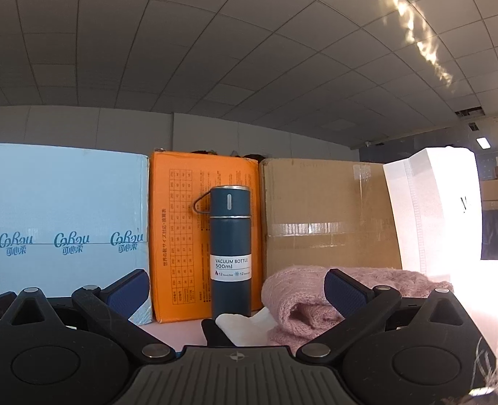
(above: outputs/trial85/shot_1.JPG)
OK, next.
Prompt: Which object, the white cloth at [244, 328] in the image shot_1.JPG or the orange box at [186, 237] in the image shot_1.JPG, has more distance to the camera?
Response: orange box

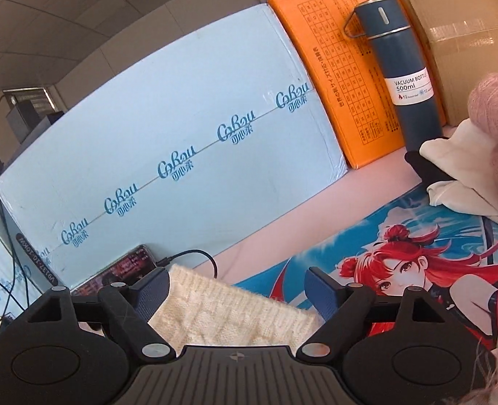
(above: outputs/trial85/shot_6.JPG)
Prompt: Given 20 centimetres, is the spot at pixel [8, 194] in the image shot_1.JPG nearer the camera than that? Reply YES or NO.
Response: NO.

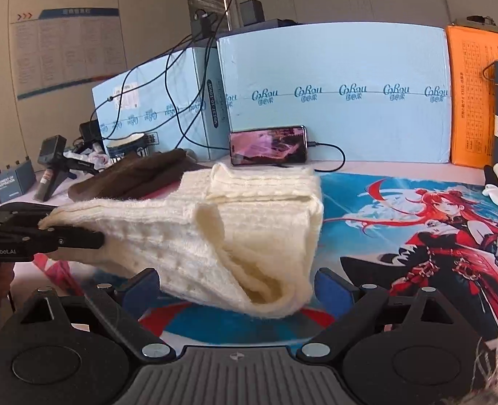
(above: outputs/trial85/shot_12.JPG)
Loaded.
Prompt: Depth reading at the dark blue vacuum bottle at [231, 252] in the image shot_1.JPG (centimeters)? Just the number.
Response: 40.8

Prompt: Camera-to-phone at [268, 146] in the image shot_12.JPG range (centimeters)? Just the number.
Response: 54.6

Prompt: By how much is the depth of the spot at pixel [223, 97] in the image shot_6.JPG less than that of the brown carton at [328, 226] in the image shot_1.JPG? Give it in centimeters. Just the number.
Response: 17.5

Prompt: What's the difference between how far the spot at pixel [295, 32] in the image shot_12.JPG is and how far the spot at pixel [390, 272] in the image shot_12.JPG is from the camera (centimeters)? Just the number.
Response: 23.6

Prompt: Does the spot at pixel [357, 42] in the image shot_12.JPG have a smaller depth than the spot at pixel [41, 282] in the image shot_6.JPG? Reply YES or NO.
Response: NO.

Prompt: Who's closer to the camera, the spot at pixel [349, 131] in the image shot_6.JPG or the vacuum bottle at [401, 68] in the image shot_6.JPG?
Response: vacuum bottle at [401, 68] in the image shot_6.JPG

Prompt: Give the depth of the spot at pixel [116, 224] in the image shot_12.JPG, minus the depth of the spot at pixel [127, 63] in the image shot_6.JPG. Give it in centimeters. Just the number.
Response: -318.5

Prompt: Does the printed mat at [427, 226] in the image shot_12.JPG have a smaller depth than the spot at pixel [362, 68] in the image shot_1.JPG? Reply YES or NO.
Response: YES.

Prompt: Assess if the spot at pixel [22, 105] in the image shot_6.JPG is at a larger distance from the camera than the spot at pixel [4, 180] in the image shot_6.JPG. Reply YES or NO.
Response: YES.

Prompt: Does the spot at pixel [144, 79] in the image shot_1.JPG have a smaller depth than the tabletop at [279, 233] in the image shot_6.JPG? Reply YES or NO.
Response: NO.

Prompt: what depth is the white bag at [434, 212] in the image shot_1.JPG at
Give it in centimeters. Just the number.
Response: 37.3

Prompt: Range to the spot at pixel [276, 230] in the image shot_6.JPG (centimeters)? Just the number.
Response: 37.0

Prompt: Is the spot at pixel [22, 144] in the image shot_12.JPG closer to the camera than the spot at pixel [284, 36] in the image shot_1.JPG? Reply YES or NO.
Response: YES.

